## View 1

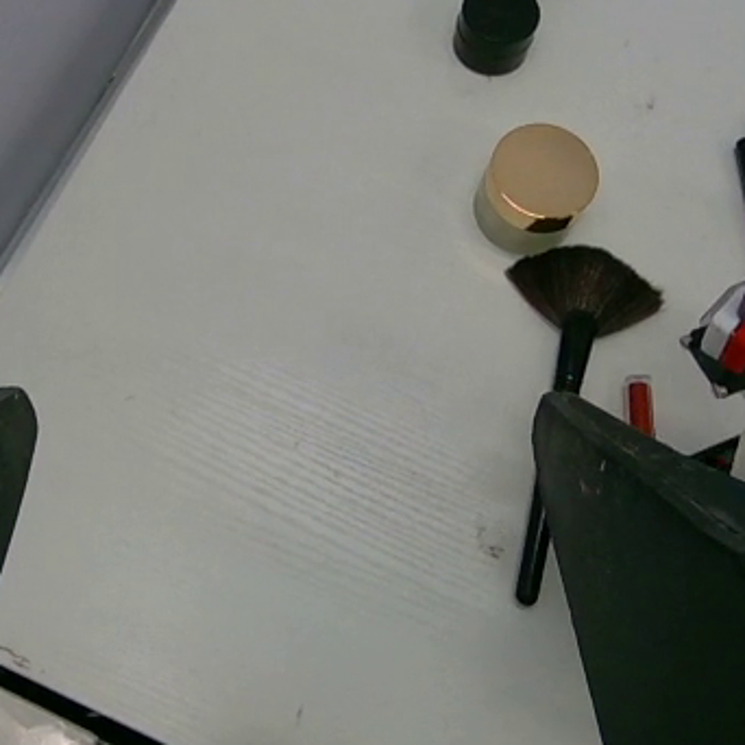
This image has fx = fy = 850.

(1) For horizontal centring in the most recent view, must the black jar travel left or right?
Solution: left
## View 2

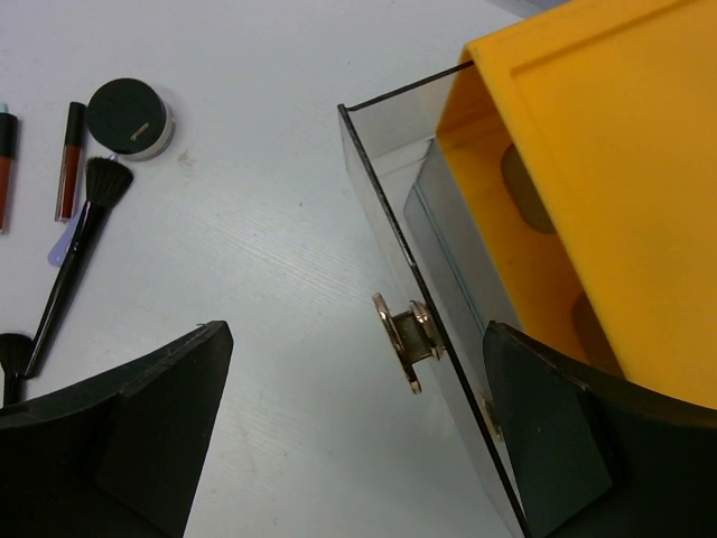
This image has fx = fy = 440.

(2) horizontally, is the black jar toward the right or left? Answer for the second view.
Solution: left
